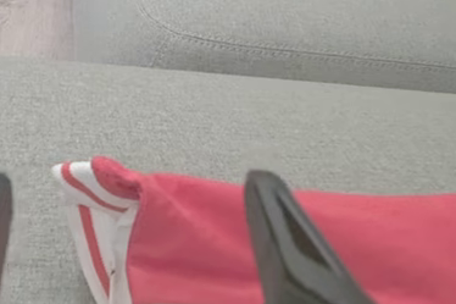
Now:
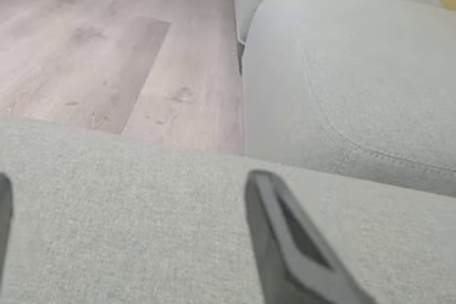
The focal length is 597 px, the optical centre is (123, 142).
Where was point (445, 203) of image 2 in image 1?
[260, 87]
